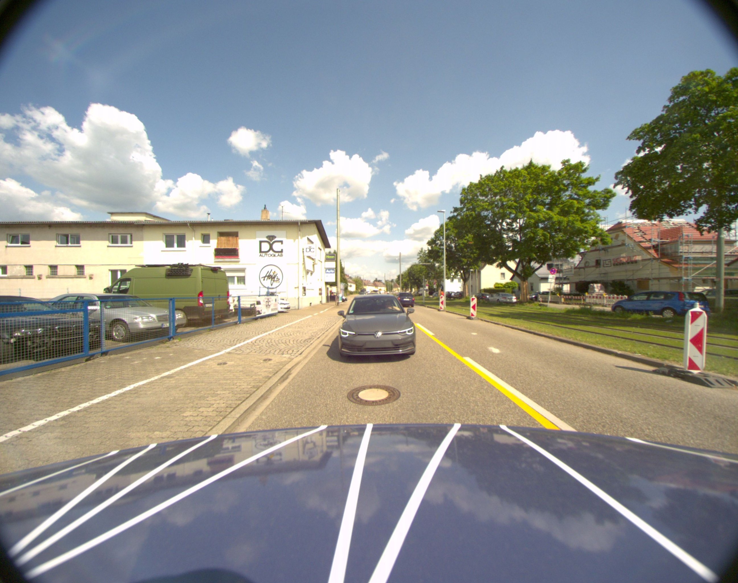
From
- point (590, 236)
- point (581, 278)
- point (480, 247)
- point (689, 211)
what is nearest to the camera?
point (689, 211)

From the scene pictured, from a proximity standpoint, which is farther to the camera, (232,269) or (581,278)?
(581,278)

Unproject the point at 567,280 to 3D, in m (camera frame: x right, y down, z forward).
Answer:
(34.26, -1.84, 44.72)

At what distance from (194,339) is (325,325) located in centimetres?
534

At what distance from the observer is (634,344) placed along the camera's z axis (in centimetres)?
773

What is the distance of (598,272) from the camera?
33394 mm

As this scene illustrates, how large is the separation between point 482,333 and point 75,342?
1165 cm

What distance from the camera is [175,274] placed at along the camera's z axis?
10.3 m

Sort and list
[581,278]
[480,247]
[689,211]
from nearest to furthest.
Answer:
[689,211]
[480,247]
[581,278]

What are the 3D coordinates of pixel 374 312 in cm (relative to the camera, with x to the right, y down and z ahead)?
(18, 72, 872)

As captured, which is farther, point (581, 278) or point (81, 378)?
point (581, 278)

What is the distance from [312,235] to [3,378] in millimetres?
21672

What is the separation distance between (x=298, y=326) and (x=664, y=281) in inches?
1404

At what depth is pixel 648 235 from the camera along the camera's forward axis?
2922cm

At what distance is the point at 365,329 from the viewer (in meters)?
5.62

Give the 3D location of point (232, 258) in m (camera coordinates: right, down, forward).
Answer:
(-11.25, -2.72, 21.40)

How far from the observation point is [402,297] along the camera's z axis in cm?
2351

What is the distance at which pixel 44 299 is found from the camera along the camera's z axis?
2174 centimetres

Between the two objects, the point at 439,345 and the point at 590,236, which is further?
the point at 590,236

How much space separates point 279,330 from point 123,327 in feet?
15.5

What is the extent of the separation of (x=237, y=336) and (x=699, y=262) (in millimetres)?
38048

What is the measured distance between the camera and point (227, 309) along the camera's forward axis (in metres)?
12.1

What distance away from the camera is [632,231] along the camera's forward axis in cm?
2977
